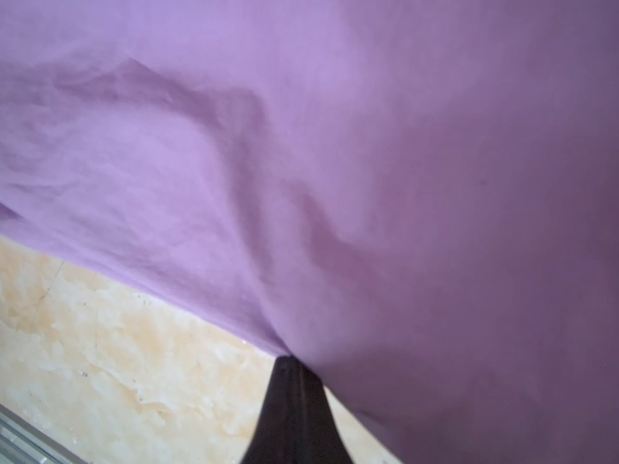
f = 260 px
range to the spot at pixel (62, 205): 106 mm
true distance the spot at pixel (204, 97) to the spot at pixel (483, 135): 84 mm
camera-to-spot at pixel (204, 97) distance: 83 mm
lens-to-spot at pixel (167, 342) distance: 128 mm
